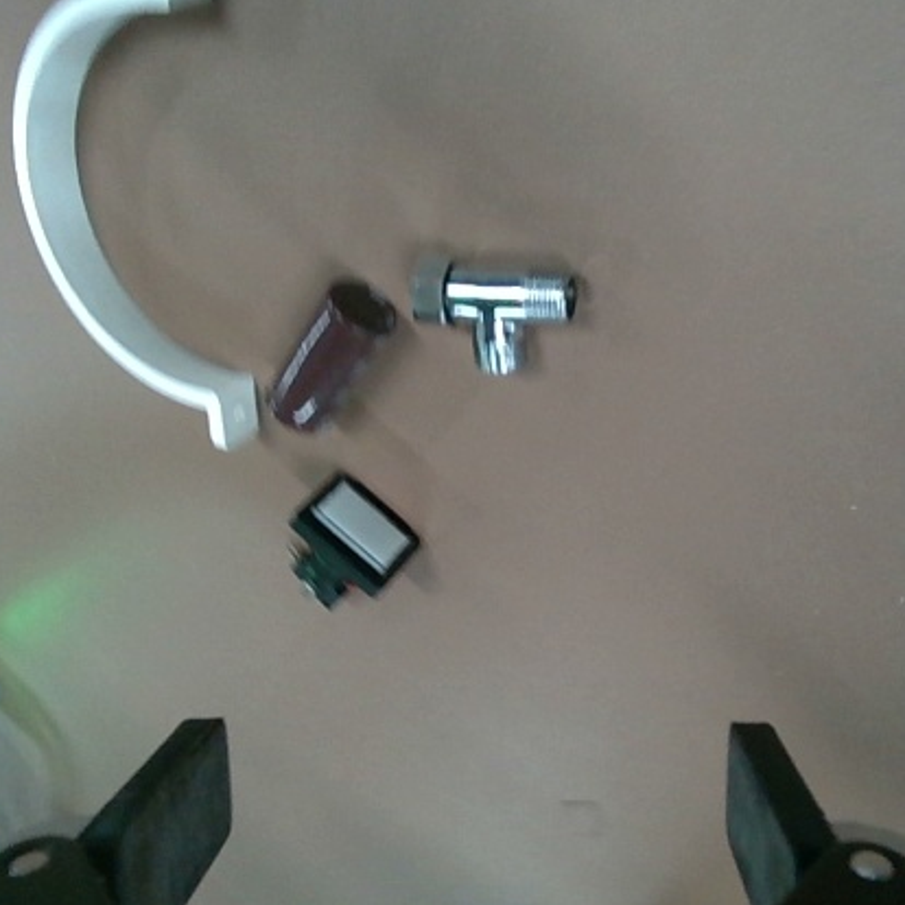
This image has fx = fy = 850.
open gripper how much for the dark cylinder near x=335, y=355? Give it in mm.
That'd be about 24 mm.

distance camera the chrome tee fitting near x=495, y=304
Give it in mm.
301 mm.

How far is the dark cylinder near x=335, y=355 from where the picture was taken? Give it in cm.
32.4 cm.

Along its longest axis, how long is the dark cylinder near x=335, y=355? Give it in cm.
6.5 cm, roughly.

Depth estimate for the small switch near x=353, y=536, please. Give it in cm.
The camera is 36.3 cm from the small switch near x=353, y=536.

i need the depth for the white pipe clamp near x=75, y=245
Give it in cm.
It's about 36.5 cm away.

